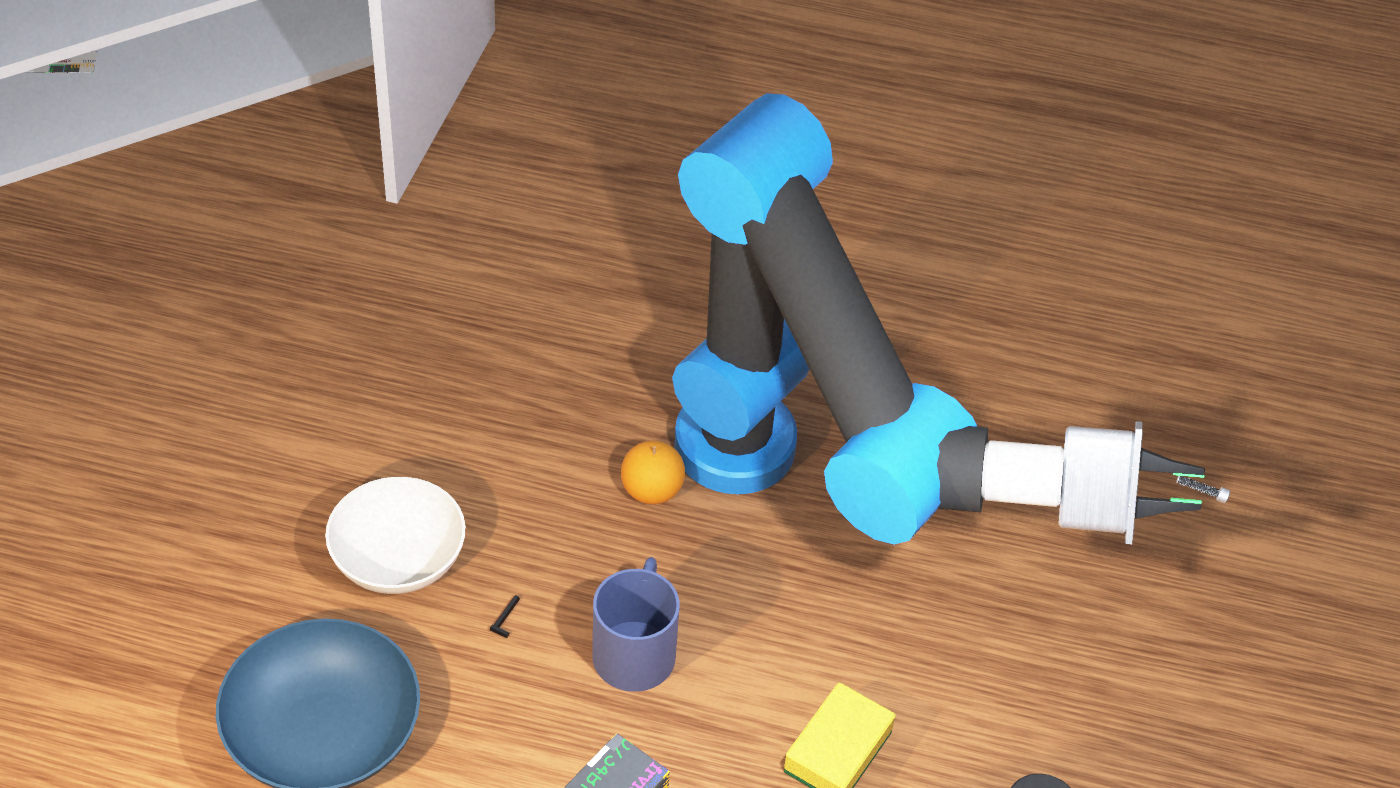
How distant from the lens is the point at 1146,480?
2191 millimetres

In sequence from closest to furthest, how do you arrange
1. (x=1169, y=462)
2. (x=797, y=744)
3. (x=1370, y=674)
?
(x=1169, y=462) < (x=797, y=744) < (x=1370, y=674)

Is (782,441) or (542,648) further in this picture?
(782,441)

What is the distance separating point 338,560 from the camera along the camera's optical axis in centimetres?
203.1

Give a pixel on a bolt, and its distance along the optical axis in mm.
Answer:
[1219, 493], 1761 mm

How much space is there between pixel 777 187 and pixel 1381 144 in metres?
1.071

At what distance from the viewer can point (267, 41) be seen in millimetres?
2562

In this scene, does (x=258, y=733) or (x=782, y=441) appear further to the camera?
(x=782, y=441)

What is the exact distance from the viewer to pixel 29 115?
245.2cm

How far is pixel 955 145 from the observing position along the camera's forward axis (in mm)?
2524

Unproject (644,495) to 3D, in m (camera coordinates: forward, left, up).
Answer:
(2.103, 0.057, -0.104)

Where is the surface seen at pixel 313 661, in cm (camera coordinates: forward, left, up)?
(197.4, 37.1, -25.7)

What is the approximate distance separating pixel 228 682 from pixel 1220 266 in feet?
4.038

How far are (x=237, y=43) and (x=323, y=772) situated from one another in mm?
1045

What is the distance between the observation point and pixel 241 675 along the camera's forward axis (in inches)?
76.29

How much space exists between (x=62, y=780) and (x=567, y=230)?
858 millimetres

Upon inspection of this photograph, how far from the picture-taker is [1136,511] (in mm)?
1780

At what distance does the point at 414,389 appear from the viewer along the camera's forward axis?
222.3 cm
